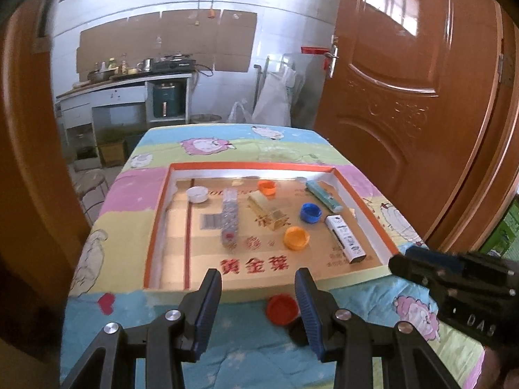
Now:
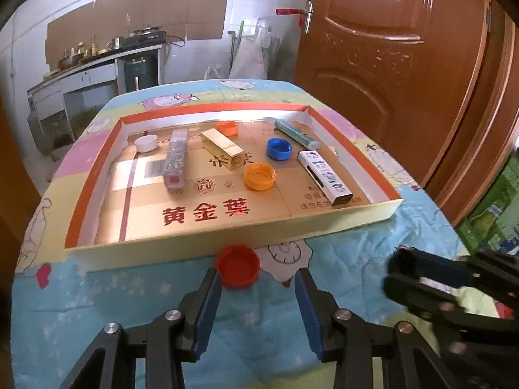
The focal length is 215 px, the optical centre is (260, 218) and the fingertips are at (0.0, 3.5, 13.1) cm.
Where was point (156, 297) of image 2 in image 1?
[220, 330]
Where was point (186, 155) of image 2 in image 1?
[237, 214]
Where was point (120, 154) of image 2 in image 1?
[172, 201]
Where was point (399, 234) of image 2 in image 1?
[400, 287]
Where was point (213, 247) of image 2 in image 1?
[263, 295]
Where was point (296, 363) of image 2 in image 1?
[319, 376]
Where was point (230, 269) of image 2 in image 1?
[276, 312]
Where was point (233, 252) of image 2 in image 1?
[279, 300]
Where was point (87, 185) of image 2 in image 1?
[153, 232]
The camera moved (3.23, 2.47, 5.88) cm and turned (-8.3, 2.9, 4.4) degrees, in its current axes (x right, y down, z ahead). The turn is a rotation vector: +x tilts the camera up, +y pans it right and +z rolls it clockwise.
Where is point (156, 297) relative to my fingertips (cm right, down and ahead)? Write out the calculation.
Same point in image 1: (220, 330)
Lens distortion: too large to triangulate
Depth by eye: about 12.7 cm
Right of the camera: about -7.1 cm
Down from the camera: about 5.4 cm
From the fingertips = (right, down, depth) - fingertips = (-7.1, 5.4, 12.7) - (0.0, 3.5, 13.1) = (-7.1, 1.9, -0.4) cm
Between the fingers? no
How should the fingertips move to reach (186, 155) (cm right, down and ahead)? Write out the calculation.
Same point in image 1: (237, 214)
Lens distortion: too large to triangulate
Depth by eye: about 22.4 cm
Right of the camera: about -8.2 cm
Down from the camera: about -7.1 cm
From the fingertips = (right, down, depth) - fingertips = (-8.2, -7.1, 22.4) - (0.0, 3.5, 13.1) = (-8.2, -10.6, 9.3) cm
Between the fingers? no
